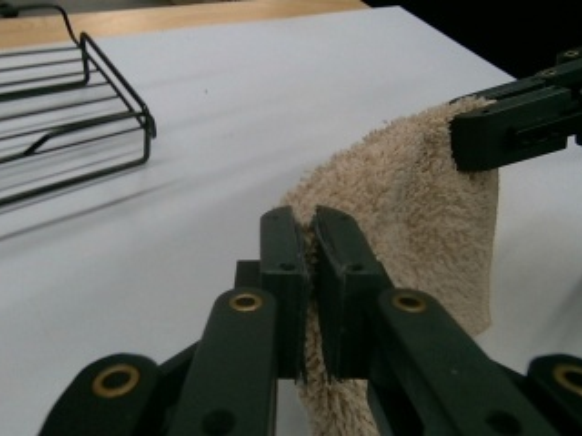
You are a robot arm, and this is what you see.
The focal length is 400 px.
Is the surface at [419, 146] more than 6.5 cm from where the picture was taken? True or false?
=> True
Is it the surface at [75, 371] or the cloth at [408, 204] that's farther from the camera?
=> The surface at [75, 371]
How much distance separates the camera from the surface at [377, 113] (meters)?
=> 0.398 m
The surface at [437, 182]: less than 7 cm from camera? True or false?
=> False
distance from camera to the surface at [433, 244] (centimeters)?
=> 15.7 cm
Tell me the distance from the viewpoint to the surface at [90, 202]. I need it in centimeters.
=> 24.0 cm
